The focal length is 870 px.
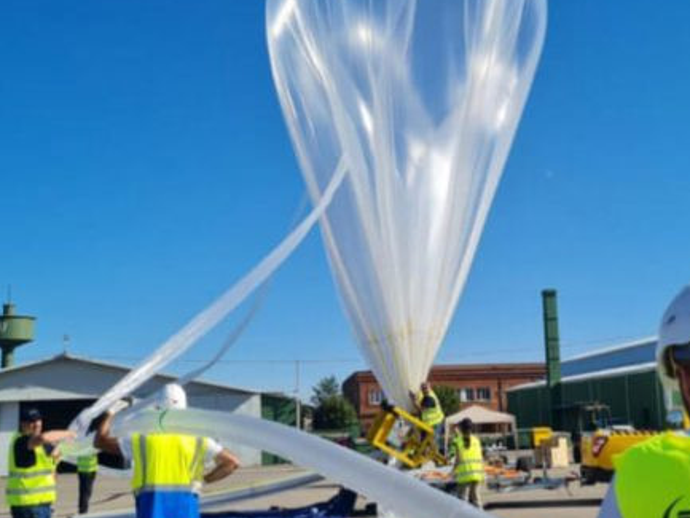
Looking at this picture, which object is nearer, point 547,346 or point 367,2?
point 367,2

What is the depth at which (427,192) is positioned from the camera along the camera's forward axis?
817 cm

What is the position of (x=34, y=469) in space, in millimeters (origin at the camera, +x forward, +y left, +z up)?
(8702, 3013, -2043)

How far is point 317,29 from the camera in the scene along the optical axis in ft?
26.7

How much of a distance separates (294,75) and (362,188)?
1300mm

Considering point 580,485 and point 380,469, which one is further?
point 580,485

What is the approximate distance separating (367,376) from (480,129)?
200 ft

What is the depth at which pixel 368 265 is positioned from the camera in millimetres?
8079

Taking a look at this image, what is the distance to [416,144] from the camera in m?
8.24

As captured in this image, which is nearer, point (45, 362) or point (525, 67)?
point (525, 67)

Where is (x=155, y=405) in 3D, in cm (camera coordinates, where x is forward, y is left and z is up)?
(561, 119, -93)

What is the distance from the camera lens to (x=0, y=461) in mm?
36672

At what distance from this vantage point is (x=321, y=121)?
324 inches

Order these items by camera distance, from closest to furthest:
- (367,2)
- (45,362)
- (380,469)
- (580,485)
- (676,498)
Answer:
(676,498) → (380,469) → (367,2) → (580,485) → (45,362)

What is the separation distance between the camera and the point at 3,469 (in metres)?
37.0

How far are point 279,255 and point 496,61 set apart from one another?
2.95 m

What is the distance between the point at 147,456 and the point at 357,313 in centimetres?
284

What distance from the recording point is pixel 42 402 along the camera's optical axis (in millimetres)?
39430

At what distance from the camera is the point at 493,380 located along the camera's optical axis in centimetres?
6538

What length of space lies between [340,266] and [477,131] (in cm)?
183

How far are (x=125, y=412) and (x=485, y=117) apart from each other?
438cm

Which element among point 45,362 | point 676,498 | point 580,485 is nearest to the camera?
point 676,498

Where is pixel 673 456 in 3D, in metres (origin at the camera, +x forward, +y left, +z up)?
(1.59, -0.61, -0.37)
